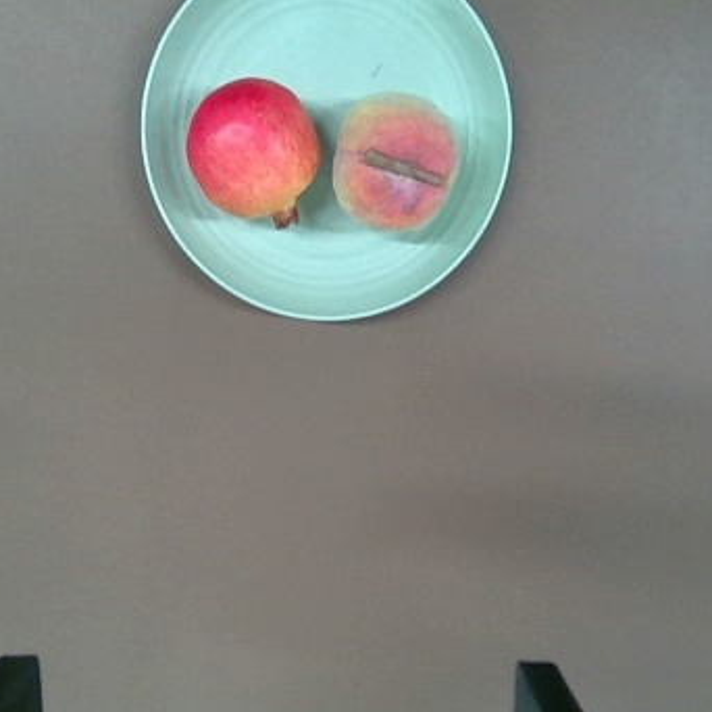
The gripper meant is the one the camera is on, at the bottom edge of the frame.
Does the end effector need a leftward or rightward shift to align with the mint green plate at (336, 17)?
I'd say right.
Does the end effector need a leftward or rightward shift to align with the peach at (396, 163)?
I'd say right.
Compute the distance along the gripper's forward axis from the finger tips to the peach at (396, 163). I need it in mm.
The peach at (396, 163): 312 mm.
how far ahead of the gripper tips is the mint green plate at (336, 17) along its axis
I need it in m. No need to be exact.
0.36 m or so.
